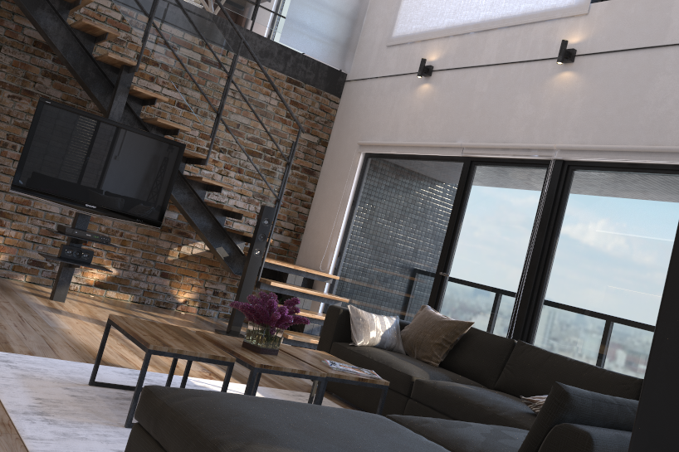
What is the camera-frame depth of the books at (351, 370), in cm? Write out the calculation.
Edge pixels: (323, 362), (378, 374)
Actual size parallel to the image plane ≈ 29.1 cm
Apparent size = √((378 − 323)² + (374 − 362)²) = 56 px
Focal length ≈ 740 px
Distance from the camera = focal length × actual size ÷ apparent size = 740 × 29.1 ÷ 56 = 384.5 cm
